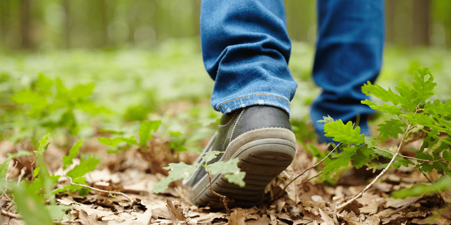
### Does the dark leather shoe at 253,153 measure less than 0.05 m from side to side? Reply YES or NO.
NO.

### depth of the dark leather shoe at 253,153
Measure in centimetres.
The depth is 42.4 cm.

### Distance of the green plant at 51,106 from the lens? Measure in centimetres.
70.7 cm or so.

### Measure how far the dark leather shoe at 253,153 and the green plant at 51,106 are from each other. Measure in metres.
roughly 0.535 m

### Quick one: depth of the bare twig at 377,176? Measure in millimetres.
418 mm or so.

